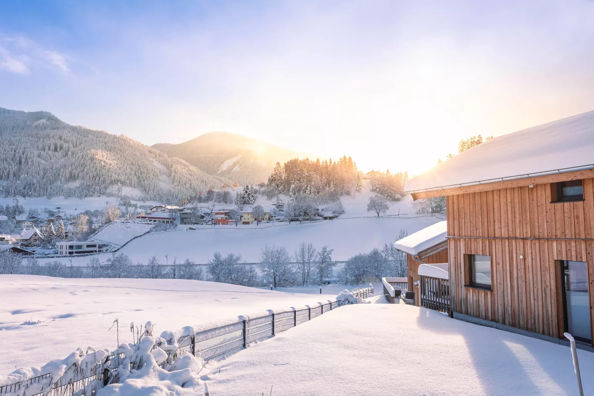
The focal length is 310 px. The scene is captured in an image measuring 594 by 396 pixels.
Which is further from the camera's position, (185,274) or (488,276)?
(185,274)

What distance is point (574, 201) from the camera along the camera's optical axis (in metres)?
6.32

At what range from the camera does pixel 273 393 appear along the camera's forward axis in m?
3.95

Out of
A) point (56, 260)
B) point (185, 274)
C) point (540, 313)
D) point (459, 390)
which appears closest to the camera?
point (459, 390)

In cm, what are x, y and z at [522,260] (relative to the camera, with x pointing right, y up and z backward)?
(519, -144, -719)

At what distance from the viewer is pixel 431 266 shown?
10.8 metres

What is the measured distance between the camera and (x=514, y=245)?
24.2 ft

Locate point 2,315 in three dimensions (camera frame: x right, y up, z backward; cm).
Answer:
(-815, -324, -864)

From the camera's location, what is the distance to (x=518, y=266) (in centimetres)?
726

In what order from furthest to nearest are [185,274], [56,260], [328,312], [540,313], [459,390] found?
[56,260] → [185,274] → [328,312] → [540,313] → [459,390]

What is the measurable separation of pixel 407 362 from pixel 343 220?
72518 mm

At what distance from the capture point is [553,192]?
668 cm

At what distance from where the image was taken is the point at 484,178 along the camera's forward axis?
24.4 ft

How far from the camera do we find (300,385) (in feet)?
13.6

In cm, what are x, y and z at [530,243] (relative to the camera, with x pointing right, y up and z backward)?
(527, -103, -704)

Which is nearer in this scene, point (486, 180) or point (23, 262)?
point (486, 180)

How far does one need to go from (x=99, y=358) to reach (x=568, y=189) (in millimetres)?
8832

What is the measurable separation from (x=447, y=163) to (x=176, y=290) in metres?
15.6

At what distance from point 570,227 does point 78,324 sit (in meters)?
11.2

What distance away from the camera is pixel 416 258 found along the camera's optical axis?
1452cm

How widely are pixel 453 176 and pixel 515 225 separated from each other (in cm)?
188

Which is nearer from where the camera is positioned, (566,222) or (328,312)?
(566,222)

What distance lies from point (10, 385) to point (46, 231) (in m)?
93.2
